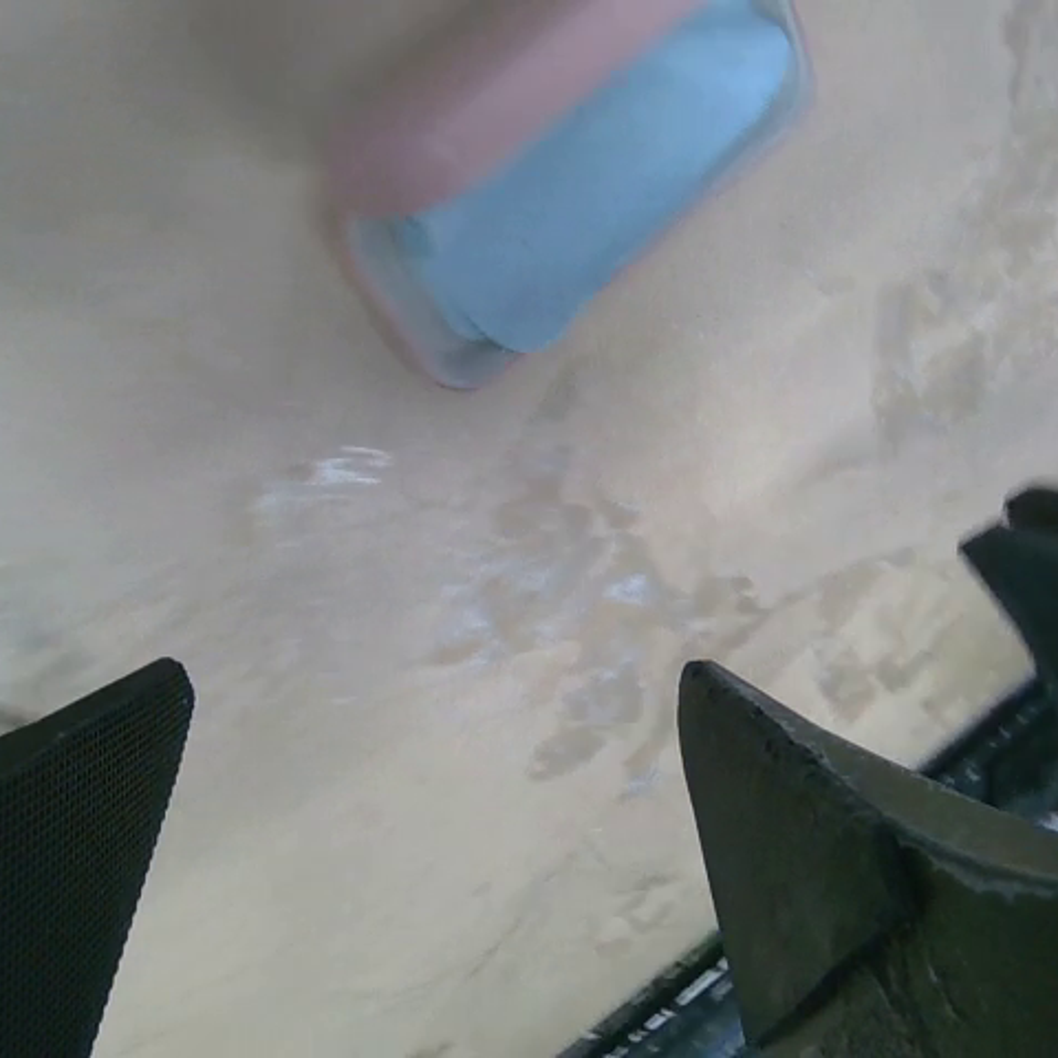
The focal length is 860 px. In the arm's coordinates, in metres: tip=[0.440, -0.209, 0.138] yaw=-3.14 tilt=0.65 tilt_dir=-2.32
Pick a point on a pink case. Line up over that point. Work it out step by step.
Pink case: at (486, 93)
Spot straight below the gripper: (246, 481)
Error right in the image ~ 0.068 m
Error up in the image ~ 0.105 m
Image right, in the arm's axes = (cos(yaw), sin(yaw)) = (cos(-3.14), sin(-3.14)) = (-1.000, -0.002)
Image up, in the arm's axes = (-sin(yaw), cos(yaw)) = (0.002, -1.000)
Move = error right * image right + error up * image up = 0.068 * (-1.000, -0.002) + 0.105 * (0.002, -1.000) = (-0.068, -0.105) m
Target = tip + move = (0.440, -0.209) + (-0.068, -0.105) = (0.372, -0.314) m
Distance to move = sqrt((-0.068)**2 + (-0.105)**2) = 0.125 m
Already lined up (within 0.02 m)? 0.125 >= 0.02, so no
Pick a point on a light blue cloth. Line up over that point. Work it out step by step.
Light blue cloth: at (510, 258)
Spot straight below the gripper: (246, 481)
Error right in the image ~ 0.084 m
Error up in the image ~ 0.061 m
Image right, in the arm's axes = (cos(yaw), sin(yaw)) = (cos(-3.14), sin(-3.14)) = (-1.000, -0.002)
Image up, in the arm's axes = (-sin(yaw), cos(yaw)) = (0.002, -1.000)
Move = error right * image right + error up * image up = 0.084 * (-1.000, -0.002) + 0.061 * (0.002, -1.000) = (-0.084, -0.061) m
Target = tip + move = (0.440, -0.209) + (-0.084, -0.061) = (0.356, -0.270) m
Distance to move = sqrt((-0.084)**2 + (-0.061)**2) = 0.104 m
Already lined up (within 0.02 m)? 0.104 >= 0.02, so no
